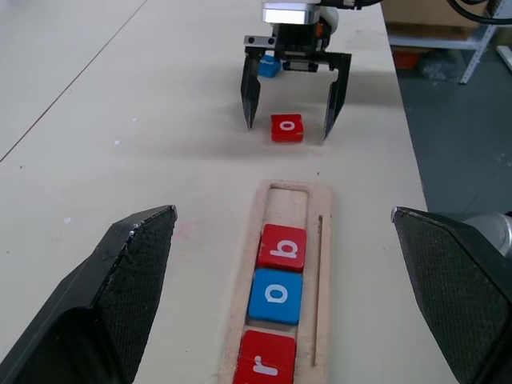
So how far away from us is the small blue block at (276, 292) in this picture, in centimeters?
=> About 20 centimeters
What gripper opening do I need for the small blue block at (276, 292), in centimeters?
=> About 3 centimeters
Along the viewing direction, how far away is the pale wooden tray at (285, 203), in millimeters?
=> About 246 millimeters
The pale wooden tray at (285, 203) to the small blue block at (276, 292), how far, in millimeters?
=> About 74 millimeters
